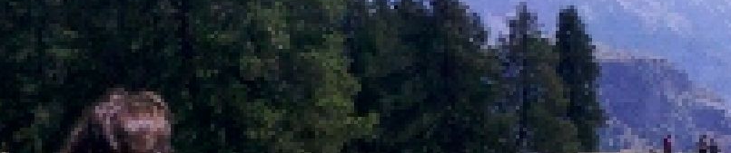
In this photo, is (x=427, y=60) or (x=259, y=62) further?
(x=427, y=60)

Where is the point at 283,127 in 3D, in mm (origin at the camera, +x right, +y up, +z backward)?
(-2661, -1683, -35926)

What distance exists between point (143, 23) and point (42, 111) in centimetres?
555

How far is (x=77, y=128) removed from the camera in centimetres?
394

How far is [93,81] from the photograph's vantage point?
35960 mm

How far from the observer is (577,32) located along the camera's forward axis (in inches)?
2710

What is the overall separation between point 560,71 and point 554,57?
4004 mm

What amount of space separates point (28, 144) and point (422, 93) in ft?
72.8

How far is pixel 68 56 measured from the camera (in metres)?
36.5

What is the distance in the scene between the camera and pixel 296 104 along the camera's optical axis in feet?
118

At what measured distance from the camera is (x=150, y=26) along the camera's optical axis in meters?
34.6

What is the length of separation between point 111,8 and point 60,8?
12.4ft

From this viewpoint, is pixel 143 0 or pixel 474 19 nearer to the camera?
pixel 143 0

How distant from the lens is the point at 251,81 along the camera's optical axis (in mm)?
35593

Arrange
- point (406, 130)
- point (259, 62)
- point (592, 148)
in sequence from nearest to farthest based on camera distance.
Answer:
point (259, 62), point (406, 130), point (592, 148)

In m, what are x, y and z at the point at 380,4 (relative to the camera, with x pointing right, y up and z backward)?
(0.96, 4.24, -63.99)

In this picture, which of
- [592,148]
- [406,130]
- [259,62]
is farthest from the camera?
[592,148]

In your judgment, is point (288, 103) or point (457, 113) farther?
point (457, 113)

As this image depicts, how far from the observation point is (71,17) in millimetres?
36698

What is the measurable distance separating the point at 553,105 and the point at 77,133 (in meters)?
59.7

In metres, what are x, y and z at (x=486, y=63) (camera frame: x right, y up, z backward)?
(6.57, 0.70, -58.14)

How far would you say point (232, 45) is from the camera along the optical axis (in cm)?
3403

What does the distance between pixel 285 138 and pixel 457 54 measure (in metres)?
22.1
